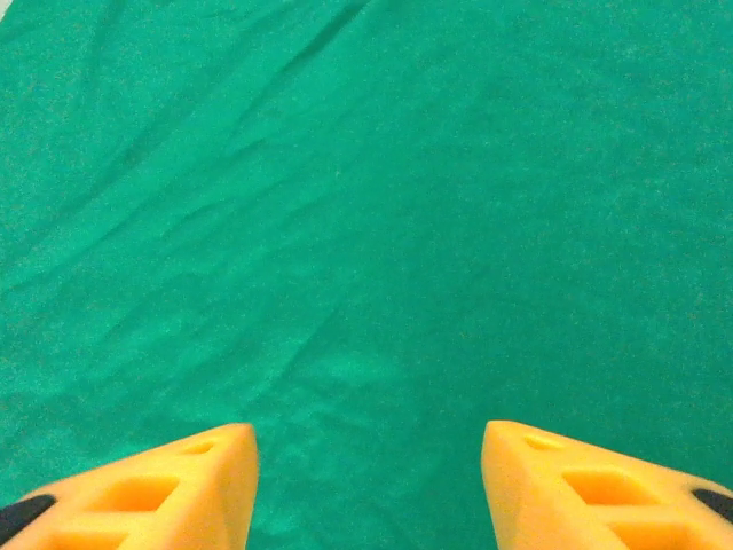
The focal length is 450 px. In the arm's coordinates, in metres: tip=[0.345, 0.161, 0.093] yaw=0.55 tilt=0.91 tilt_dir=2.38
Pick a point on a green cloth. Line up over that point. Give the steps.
Green cloth: pixel (362, 229)
Where the gripper would land: (436, 456)
Offset right in the picture ≈ -0.026 m
Offset up in the picture ≈ 0.096 m
Picture right, in the arm's axes = (cos(yaw), sin(yaw)) = (cos(0.55), sin(0.55)) = (0.853, 0.523)
Picture up, in the arm's axes = (-sin(yaw), cos(yaw)) = (-0.523, 0.853)
Move = offset right × picture right + offset up × picture up = -0.026 × (0.853, 0.523) + 0.096 × (-0.523, 0.853) = (-0.072, 0.068) m
Target = tip + move = (0.345, 0.161) + (-0.072, 0.068) = (0.273, 0.229) m
Length of the move = √((-0.072)² + 0.068²) = 0.099 m
Lined up before moving (within 0.02 m)? 0.099 ≥ 0.02, so no
